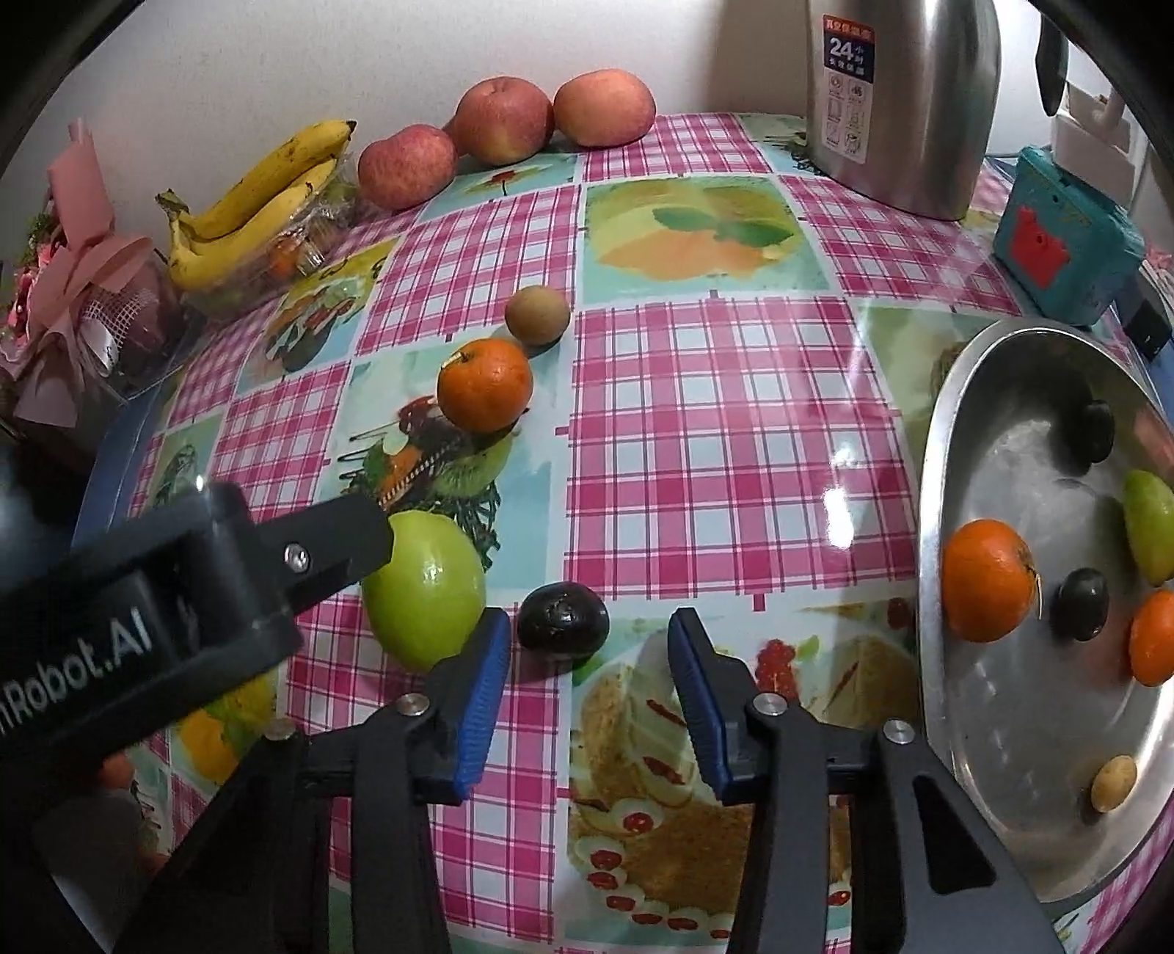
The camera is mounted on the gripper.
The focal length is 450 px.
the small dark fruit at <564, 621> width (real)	2.5 centimeters
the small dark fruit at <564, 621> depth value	11.8 centimeters
